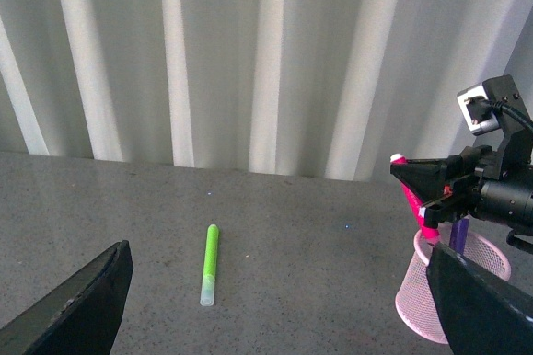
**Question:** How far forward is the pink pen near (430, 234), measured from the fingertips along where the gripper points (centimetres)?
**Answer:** 19 cm

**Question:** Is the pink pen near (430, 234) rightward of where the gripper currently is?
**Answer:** yes

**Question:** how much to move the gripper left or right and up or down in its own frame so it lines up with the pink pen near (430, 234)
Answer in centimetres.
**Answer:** 17 cm right and 15 cm down

